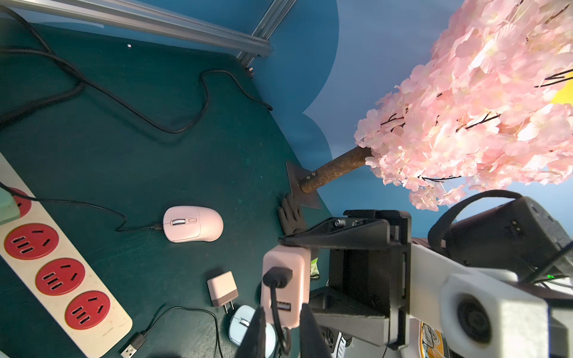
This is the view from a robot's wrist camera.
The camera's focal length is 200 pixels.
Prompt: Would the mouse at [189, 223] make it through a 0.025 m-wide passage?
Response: no

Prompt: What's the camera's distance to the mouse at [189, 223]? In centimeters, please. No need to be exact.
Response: 34 cm

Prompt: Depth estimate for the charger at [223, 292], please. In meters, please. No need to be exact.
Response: 0.34 m

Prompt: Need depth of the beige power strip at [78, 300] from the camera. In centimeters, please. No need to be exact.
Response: 22 cm

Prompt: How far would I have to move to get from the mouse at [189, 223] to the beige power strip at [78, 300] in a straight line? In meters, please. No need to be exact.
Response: 0.15 m

